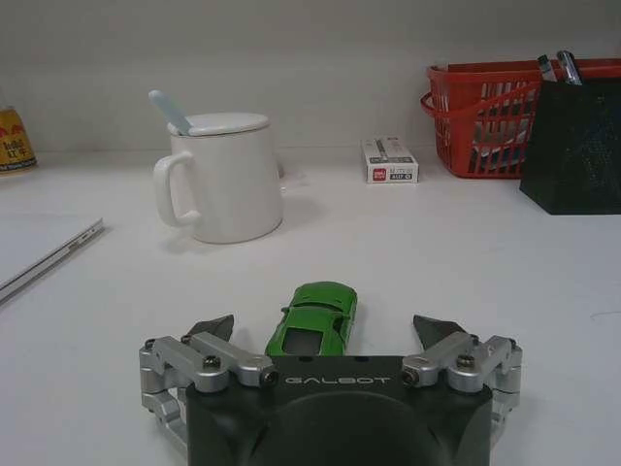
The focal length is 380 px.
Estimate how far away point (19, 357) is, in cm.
20.9
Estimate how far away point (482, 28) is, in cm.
51.0
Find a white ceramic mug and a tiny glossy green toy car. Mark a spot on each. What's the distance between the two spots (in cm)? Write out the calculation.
White ceramic mug: pixel (226, 177), depth ≈ 29.7 cm
Tiny glossy green toy car: pixel (315, 316), depth ≈ 19.3 cm
Gap across the image ≈ 11.0 cm
Depth gap = 29.7 - 19.3 = 10.4 cm
Total distance = √(gap across the image² + depth gap²) = √(11.0² + 10.4²) = 15.1 cm
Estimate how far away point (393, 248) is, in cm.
30.2
